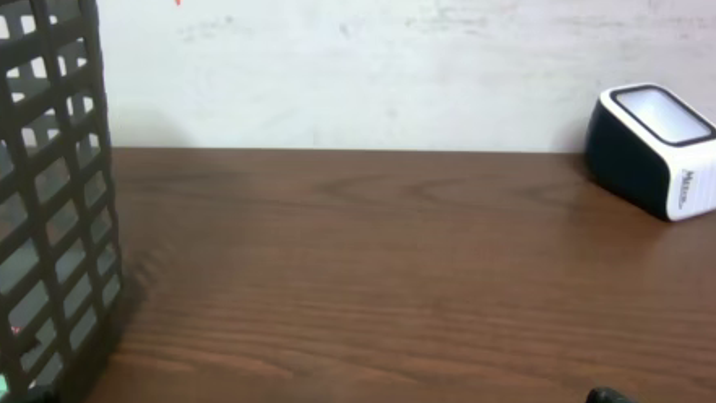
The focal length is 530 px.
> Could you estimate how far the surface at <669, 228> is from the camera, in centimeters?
47.6
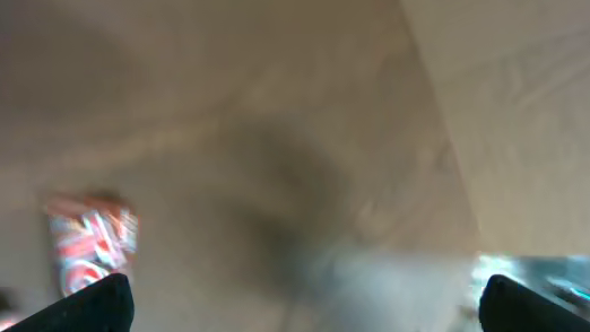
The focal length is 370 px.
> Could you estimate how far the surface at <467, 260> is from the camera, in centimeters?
71.3
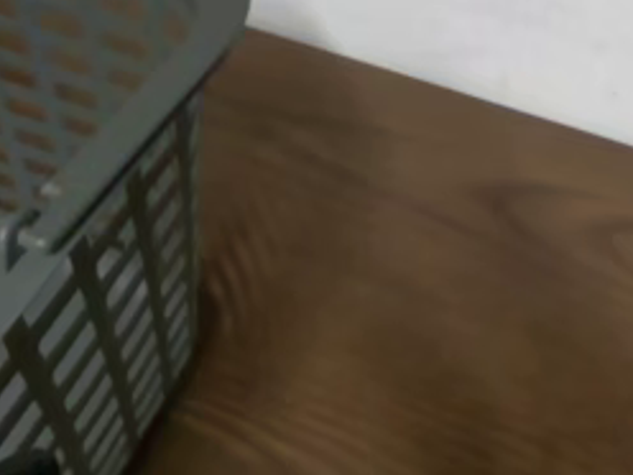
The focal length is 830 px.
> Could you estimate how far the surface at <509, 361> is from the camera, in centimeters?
53.7
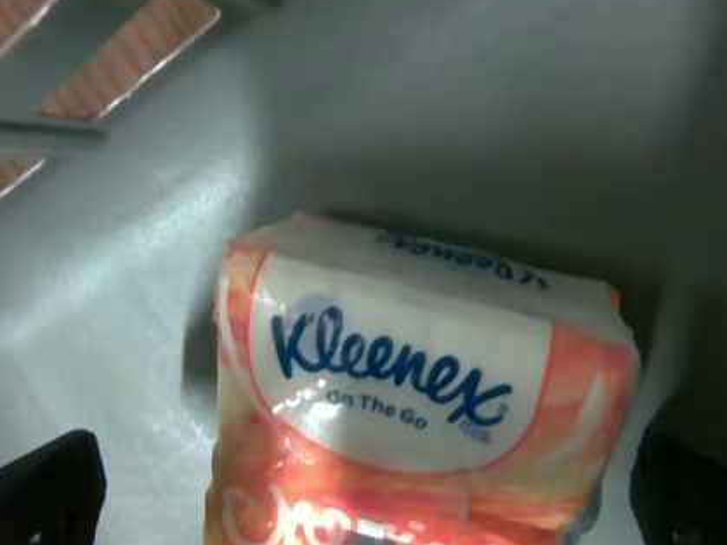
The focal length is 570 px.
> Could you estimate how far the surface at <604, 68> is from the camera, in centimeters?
8.2
